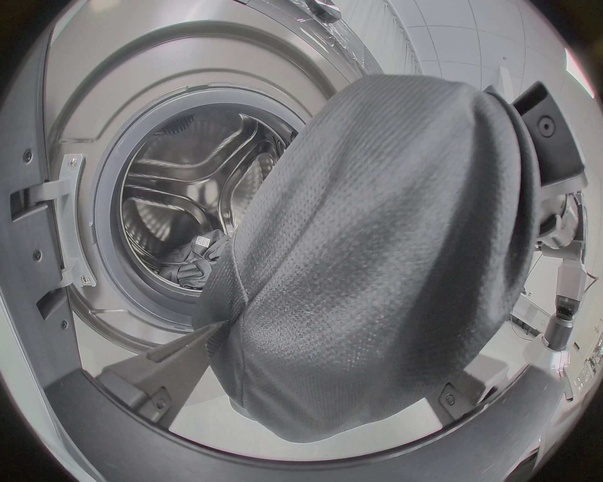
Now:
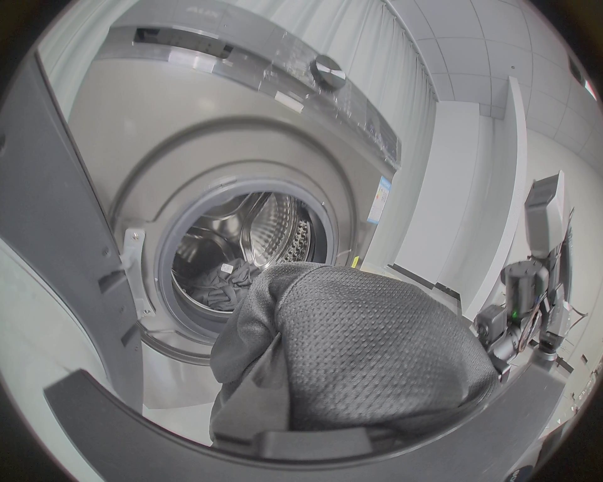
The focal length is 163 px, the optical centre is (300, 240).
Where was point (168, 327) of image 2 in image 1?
[116, 304]
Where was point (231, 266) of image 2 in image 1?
[207, 239]
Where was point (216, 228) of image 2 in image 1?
[194, 198]
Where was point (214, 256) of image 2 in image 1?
[190, 232]
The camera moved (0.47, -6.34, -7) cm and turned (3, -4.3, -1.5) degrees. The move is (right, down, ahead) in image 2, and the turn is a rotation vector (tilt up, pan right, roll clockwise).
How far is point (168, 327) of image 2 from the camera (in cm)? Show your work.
Same point in image 1: (116, 304)
Lens distortion: too large to triangulate
Depth by eye: about 19.7 cm
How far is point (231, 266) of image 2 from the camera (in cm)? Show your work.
Same point in image 1: (207, 239)
Lens distortion: too large to triangulate
Depth by eye: about 44.7 cm
